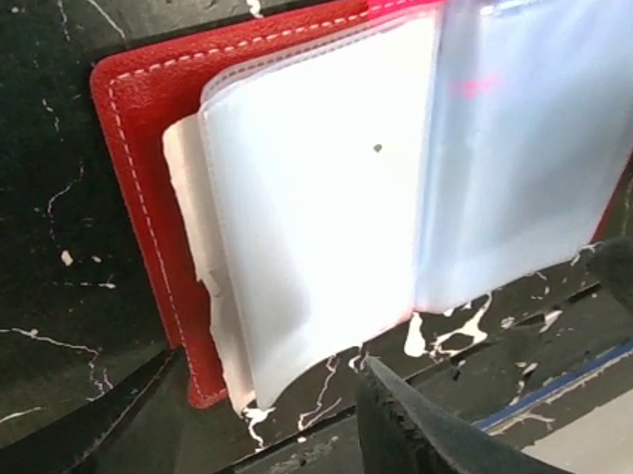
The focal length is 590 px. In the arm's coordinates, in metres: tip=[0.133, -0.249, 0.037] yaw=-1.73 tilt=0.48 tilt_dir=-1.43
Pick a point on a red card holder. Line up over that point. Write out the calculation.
Red card holder: pixel (146, 86)
Where the gripper would land: (259, 349)
Gap right in the image ≈ -0.016 m
Gap up in the image ≈ 0.068 m
Image right, in the arm's axes = (cos(yaw), sin(yaw)) = (cos(-1.73), sin(-1.73)) = (-0.159, -0.987)
Image up, in the arm's axes = (-sin(yaw), cos(yaw)) = (0.987, -0.159)
Move = gap right × image right + gap up × image up = -0.016 × (-0.159, -0.987) + 0.068 × (0.987, -0.159) = (0.070, 0.005) m
Goal = tip + move = (0.133, -0.249) + (0.070, 0.005) = (0.203, -0.244) m
Distance to move = √(0.070² + 0.005²) = 0.070 m
Lined up already (within 0.02 m)? 0.070 ≥ 0.02, so no
